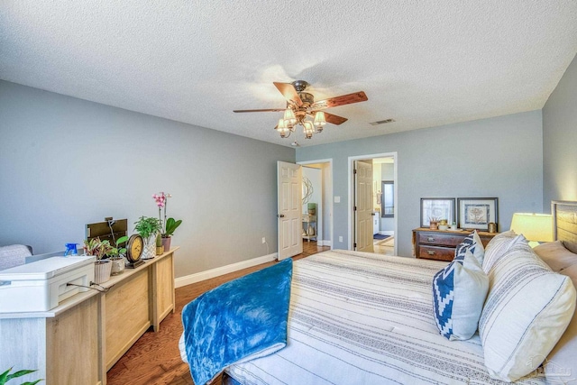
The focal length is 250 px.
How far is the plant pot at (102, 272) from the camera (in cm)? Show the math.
Edge pixels: (102, 260), (102, 283)
Actual size ≈ 15.7 cm
Size in pixels = 283 - 260 = 23 px
Depth = focal length · actual size / size in pixels = 250 · 15.7 / 23 = 170.7 cm
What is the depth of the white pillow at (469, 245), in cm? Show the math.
Edge pixels: (477, 231), (477, 261)
Actual size ≈ 20.1 cm
Size in pixels = 261 - 231 = 30 px
Depth = focal length · actual size / size in pixels = 250 · 20.1 / 30 = 167.5 cm
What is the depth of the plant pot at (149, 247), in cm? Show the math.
Edge pixels: (149, 236), (149, 259)
Actual size ≈ 20.9 cm
Size in pixels = 259 - 236 = 23 px
Depth = focal length · actual size / size in pixels = 250 · 20.9 / 23 = 227.2 cm
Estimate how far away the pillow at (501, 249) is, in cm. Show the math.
Edge pixels: (482, 269), (524, 236)
Actual size ≈ 32.9 cm
Size in pixels = √((524 - 482)² + (269 - 236)²) = 53 px
Depth = focal length · actual size / size in pixels = 250 · 32.9 / 53 = 155.2 cm
